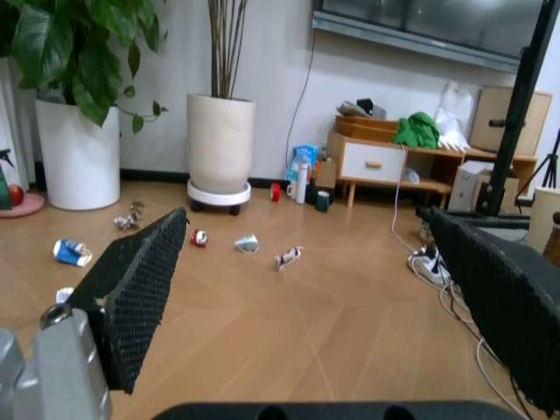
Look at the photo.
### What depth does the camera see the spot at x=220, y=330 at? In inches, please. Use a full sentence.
The camera sees the spot at x=220, y=330 at a depth of 35.9 inches.

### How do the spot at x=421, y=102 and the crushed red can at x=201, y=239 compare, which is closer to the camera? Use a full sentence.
Of the spot at x=421, y=102 and the crushed red can at x=201, y=239, the one in front from the camera's view is the crushed red can at x=201, y=239.

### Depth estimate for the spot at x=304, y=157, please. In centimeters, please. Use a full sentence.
The spot at x=304, y=157 appears at a camera distance of 208.9 centimeters.

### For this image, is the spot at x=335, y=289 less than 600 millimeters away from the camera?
no

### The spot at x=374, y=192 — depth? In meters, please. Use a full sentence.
The range from the camera to the spot at x=374, y=192 is 2.475 meters.

